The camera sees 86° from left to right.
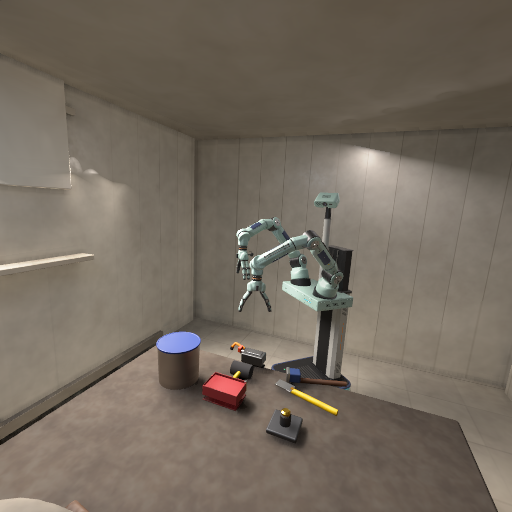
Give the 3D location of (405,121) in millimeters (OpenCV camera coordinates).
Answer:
(1323, -1190, 2405)

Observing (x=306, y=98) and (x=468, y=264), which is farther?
(x=468, y=264)

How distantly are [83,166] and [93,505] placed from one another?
2.16 metres

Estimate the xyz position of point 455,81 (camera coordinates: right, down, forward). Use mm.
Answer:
(1205, -1054, 1642)

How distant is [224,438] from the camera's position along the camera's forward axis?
3.617 ft

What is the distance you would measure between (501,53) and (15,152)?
2.76 meters

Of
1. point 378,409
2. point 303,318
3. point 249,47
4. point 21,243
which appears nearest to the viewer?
point 378,409

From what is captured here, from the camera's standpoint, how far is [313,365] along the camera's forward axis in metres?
2.44

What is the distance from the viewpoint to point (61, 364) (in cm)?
217.2

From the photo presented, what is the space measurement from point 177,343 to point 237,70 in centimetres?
162.1

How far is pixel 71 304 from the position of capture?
7.192 feet

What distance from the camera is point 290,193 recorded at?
10.504 ft

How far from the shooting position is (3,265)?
5.664ft

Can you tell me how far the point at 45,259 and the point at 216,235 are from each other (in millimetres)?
1993

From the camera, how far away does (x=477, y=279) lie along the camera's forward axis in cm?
265.3

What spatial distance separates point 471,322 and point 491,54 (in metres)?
2.38

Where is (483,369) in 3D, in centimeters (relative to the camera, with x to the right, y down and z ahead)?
(230.0, 114.8, 274.8)

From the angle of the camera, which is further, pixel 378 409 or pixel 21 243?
pixel 21 243

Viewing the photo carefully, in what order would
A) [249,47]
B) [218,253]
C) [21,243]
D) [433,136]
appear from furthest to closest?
[218,253] > [433,136] > [21,243] > [249,47]

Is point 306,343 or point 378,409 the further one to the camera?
point 306,343

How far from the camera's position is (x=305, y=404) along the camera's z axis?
1.32 meters

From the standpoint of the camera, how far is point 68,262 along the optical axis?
78.74 inches

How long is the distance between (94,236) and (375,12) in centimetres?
236.6
